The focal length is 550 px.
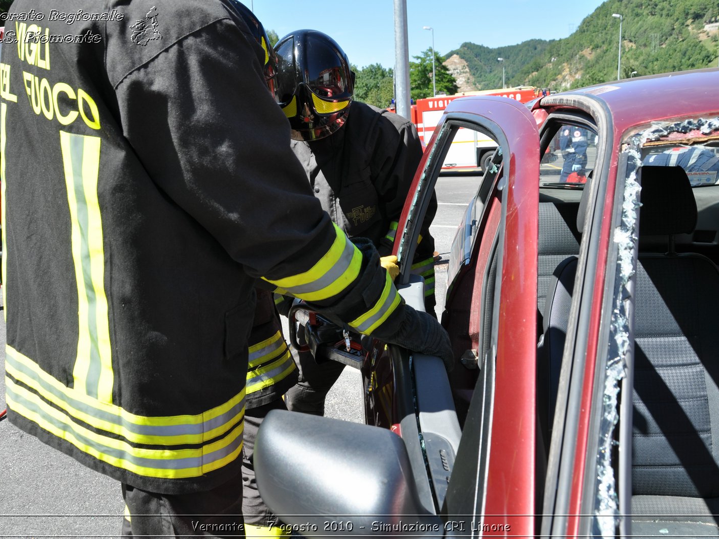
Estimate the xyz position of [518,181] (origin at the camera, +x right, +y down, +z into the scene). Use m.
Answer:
(0.34, -0.19, 1.17)

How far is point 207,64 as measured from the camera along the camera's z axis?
3.48 ft

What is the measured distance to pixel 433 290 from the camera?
2.65 meters

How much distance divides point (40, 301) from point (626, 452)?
1260 millimetres

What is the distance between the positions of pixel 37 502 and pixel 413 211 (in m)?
2.09

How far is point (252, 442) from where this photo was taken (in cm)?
208

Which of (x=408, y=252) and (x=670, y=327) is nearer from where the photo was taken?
(x=670, y=327)

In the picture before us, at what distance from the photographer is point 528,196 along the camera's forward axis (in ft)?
3.60

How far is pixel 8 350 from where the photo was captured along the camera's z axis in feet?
4.79

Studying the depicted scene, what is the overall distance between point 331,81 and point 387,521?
2.02 meters

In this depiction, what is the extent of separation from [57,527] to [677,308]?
2.46m

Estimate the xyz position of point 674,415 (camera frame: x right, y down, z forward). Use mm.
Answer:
(866, 401, 1522)

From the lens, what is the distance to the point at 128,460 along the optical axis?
1.21 metres

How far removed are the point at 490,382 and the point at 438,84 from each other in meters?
46.0

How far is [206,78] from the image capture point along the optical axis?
106 centimetres

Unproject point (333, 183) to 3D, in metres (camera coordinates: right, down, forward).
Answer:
(-0.12, -0.40, 2.55)

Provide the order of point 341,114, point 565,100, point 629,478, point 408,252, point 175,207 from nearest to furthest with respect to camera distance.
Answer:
1. point 629,478
2. point 175,207
3. point 565,100
4. point 408,252
5. point 341,114

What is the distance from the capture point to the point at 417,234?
2042mm

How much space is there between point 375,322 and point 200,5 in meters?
0.81

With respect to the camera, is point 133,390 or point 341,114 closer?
point 133,390

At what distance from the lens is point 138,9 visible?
41.4 inches

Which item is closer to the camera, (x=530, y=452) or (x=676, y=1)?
(x=530, y=452)

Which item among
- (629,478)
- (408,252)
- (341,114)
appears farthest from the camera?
(341,114)
